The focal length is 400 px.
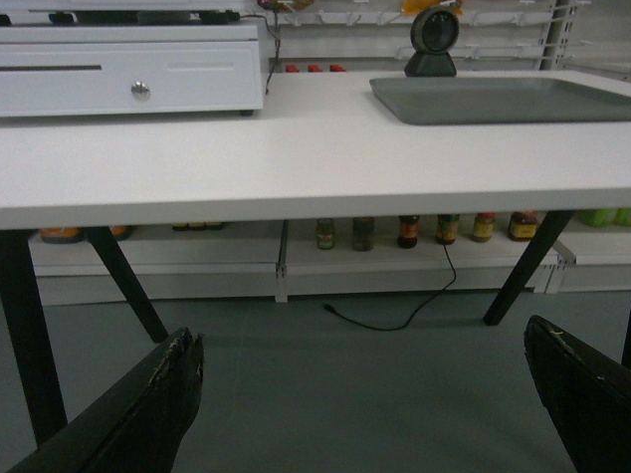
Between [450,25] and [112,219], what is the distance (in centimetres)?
73.7

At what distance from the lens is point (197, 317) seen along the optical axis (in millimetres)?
1294

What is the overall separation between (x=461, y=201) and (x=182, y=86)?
1.201 feet

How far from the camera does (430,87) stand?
72.5 centimetres

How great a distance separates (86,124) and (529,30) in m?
1.41

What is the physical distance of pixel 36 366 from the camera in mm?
590

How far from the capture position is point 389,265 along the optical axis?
1275 millimetres

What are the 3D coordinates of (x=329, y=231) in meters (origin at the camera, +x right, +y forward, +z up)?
(0.046, 1.322, 0.017)

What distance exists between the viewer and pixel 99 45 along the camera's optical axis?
473mm

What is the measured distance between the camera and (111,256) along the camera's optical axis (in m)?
0.91

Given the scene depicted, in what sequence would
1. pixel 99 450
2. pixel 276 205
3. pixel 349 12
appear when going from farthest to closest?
pixel 349 12
pixel 276 205
pixel 99 450

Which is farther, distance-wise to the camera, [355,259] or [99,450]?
[355,259]

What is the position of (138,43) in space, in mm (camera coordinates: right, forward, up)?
(-208, 476, 228)

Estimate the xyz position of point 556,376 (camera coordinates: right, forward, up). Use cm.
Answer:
(5.3, 8.6, -3.1)

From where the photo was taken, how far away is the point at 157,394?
0.08 m

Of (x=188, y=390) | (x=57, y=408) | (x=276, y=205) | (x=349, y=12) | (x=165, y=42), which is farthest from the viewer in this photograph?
(x=349, y=12)

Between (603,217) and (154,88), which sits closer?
(154,88)

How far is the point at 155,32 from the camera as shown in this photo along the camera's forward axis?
1.552 feet

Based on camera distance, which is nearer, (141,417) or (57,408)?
(141,417)

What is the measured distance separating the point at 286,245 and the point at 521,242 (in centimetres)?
80.0

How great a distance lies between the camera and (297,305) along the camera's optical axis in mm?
1348

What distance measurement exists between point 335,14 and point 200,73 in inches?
37.21

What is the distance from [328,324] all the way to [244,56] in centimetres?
92.4
